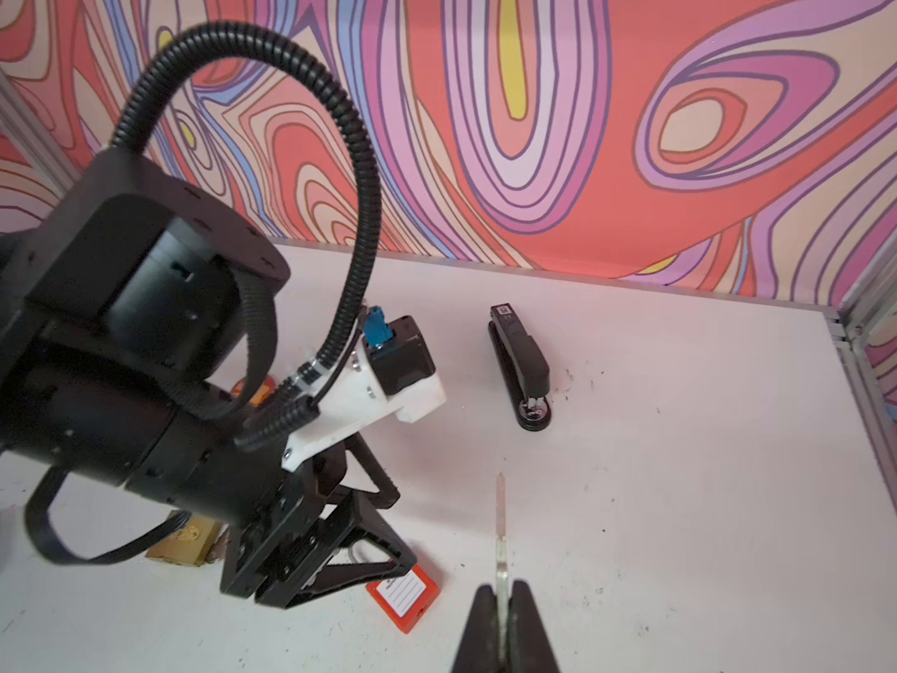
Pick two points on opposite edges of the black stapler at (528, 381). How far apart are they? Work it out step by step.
Real size ≈ 14.6 cm
Edge pixels: (504, 304), (543, 428)
Size in pixels = √((543 - 504)² + (428 - 304)²) = 130 px
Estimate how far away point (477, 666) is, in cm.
6.9
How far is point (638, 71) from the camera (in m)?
0.426
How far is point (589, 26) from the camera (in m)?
0.410
